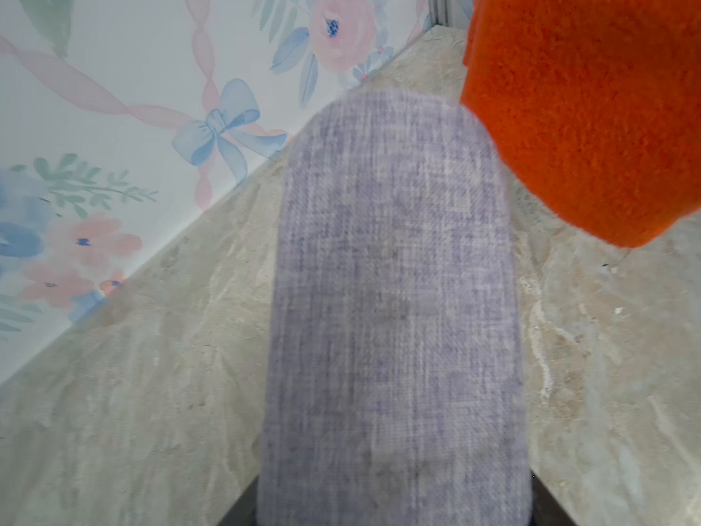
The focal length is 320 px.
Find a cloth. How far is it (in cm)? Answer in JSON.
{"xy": [396, 452], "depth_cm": 6.4}
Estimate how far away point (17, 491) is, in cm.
34.2
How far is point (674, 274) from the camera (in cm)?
30.8
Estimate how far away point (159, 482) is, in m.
0.314
